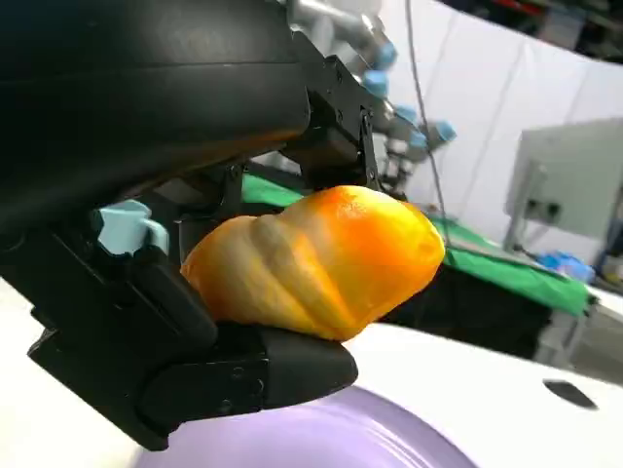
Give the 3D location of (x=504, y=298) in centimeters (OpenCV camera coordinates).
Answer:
(39.8, 13.5, 80.9)

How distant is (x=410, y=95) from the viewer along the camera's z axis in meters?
1.935

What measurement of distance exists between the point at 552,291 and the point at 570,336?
122 millimetres

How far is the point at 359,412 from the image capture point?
27.5 cm

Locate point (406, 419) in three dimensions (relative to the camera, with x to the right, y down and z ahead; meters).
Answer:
(0.064, 0.131, 0.270)

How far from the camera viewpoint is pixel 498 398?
0.395 meters

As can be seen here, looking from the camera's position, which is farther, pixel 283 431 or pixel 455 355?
pixel 455 355

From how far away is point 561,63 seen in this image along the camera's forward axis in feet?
6.421

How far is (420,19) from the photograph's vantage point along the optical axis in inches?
75.40

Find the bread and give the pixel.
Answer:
[316, 257]

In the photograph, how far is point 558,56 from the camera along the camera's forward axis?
1954 mm

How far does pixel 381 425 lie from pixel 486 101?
6.792 feet

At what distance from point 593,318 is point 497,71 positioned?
5.137 feet

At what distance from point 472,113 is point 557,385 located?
5.868ft

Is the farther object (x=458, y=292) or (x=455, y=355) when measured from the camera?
(x=458, y=292)

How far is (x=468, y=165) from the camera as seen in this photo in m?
2.008

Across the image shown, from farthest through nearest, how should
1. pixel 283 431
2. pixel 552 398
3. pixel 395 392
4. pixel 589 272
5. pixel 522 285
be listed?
pixel 589 272, pixel 522 285, pixel 552 398, pixel 395 392, pixel 283 431

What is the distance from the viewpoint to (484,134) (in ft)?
6.544
